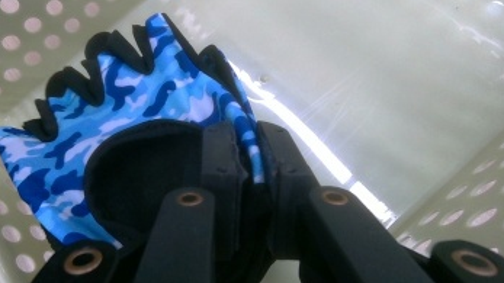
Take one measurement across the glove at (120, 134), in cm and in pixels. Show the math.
Real size ≈ 7.7 cm
Endpoints: (15, 183), (237, 82)
Size in the image = √((237 - 15)² + (183 - 82)²) = 244 px
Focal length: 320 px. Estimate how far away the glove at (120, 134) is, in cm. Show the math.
Distance from the camera = focal length × real size / size in the image = 320 × 7.7 / 244 = 10.1 cm
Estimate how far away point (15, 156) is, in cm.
9.8
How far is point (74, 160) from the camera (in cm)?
9.6
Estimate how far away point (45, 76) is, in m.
0.199
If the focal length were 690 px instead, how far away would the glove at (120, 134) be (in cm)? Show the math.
Distance from the camera = focal length × real size / size in the image = 690 × 7.7 / 244 = 21.8 cm
